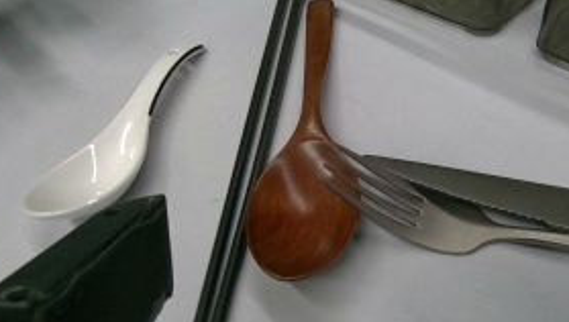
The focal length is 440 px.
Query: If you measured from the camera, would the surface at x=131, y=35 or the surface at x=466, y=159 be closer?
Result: The surface at x=466, y=159, it seems.
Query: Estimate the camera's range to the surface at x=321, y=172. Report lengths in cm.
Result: 16.5 cm or so.
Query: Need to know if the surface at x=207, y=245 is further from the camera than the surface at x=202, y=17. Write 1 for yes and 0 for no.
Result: 0
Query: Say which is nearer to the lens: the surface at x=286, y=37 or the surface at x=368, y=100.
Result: The surface at x=368, y=100.
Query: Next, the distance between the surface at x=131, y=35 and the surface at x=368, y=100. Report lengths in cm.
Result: Looks like 17.3 cm.
